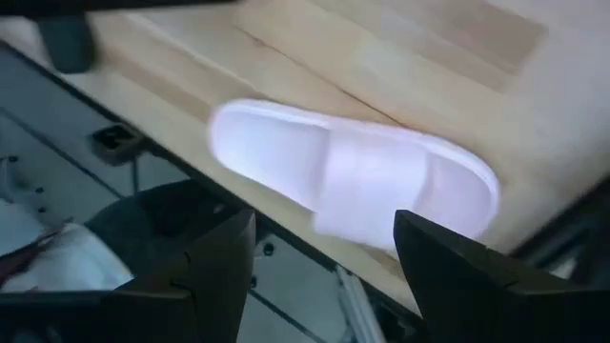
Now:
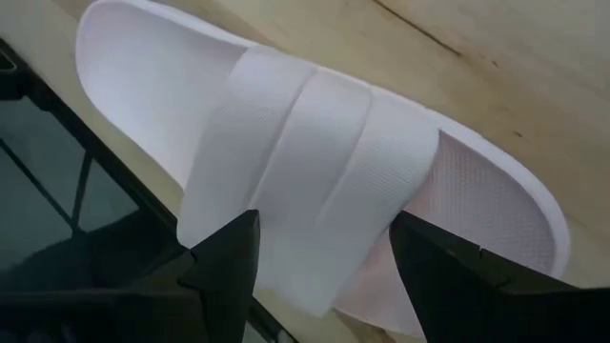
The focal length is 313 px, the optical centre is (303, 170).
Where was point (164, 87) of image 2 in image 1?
[247, 149]
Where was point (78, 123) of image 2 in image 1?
[185, 164]
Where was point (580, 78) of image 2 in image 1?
[458, 138]
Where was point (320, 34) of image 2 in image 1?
[332, 118]
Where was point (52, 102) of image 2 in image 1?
[164, 153]
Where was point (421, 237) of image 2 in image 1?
on the gripper
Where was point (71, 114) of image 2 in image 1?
[179, 160]
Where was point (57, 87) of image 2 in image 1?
[166, 144]
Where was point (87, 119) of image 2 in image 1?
[191, 162]
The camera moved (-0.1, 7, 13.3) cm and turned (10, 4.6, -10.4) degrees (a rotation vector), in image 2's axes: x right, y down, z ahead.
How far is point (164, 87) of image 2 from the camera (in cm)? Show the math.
Match in image 1: (247, 149)
Lens distortion: small
Without the rotation = (247, 149) rotated by (-10, -4.6, 10.4) degrees = (220, 191)
Parallax in y = 191 - 87 = 104 px
Pixels from centre = 191 - 170 = 21 px
Depth = (focal length · move down - pixels from centre · move ahead) / parallax = (313 · 7 - 21 · 13.3) / 104 = (2191 - 279.3) / 104 = 1911.7 / 104 = 18.4 cm
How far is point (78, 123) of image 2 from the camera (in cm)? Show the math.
Match in image 1: (185, 164)
Lens distortion: small
Without the rotation = (185, 164) rotated by (-10, -4.6, 10.4) degrees = (153, 195)
Parallax in x = 153 - 78 = 75 px
Pixels from centre = 153 - 303 = -150 px
Depth = (focal length · move right - pixels from centre · move ahead) / parallax = (313 · (-0.1) - (-150) · 13.3) / 75 = (-31.3 - (-1995)) / 75 = 1963.7 / 75 = 26.2 cm
